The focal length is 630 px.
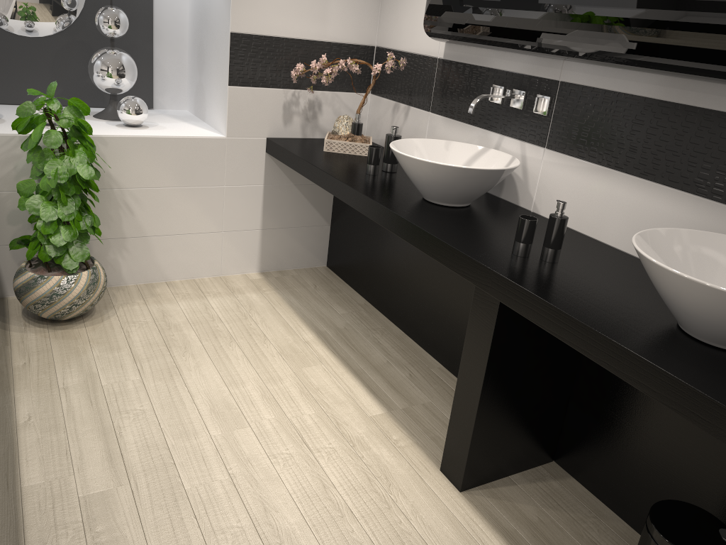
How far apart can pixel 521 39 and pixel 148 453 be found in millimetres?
2104

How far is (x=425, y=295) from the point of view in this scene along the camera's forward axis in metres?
3.19

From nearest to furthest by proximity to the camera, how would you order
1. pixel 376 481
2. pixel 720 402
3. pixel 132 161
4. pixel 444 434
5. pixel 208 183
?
1. pixel 720 402
2. pixel 376 481
3. pixel 444 434
4. pixel 132 161
5. pixel 208 183

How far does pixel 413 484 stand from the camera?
2.28 m

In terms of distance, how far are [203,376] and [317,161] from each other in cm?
119

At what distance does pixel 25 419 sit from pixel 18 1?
2374 millimetres

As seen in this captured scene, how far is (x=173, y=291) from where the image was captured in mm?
3539

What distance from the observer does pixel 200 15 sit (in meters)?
3.76

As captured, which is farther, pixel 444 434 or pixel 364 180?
pixel 364 180

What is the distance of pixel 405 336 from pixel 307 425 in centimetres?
97

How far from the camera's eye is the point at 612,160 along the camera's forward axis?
2.36 meters

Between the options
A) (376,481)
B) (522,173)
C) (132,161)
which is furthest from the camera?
(132,161)

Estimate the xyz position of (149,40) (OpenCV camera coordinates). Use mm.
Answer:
(-1322, -1308, 3899)

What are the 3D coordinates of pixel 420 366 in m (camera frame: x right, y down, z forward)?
(0.28, 0.56, 3.07)

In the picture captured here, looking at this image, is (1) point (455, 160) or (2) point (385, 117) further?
(2) point (385, 117)

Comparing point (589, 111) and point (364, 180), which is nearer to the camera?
point (589, 111)

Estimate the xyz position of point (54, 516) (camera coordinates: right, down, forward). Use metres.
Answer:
(-0.96, 0.82, 1.95)

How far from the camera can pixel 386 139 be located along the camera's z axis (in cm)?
311

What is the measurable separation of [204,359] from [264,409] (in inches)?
18.5

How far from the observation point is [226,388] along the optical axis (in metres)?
2.71

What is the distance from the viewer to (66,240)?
2883 mm

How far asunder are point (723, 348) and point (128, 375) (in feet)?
7.37

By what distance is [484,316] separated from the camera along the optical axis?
6.79 ft
